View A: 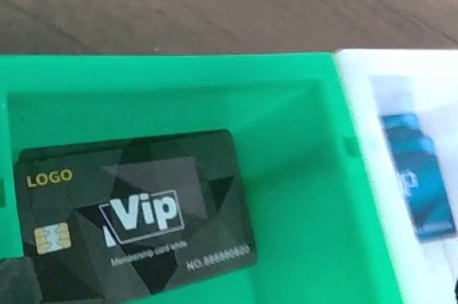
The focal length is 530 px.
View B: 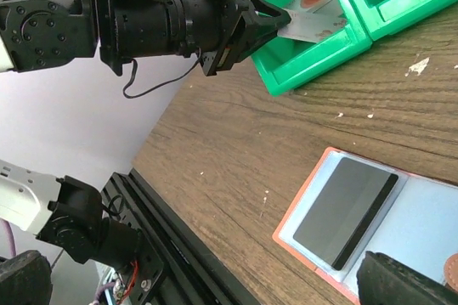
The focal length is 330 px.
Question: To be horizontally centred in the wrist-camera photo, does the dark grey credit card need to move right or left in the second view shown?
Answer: Left.

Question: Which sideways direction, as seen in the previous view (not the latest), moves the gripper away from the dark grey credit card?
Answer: Right.

